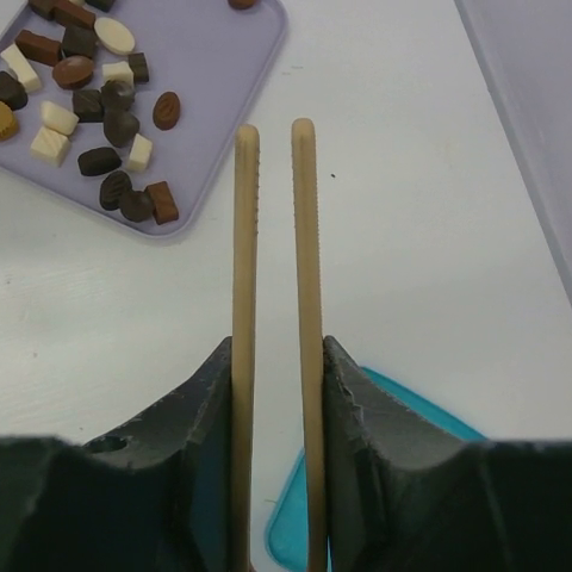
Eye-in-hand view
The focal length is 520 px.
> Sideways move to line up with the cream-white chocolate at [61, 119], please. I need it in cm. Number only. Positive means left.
18.9
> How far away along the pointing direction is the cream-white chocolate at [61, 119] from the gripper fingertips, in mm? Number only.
306
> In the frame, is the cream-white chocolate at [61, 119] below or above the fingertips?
above
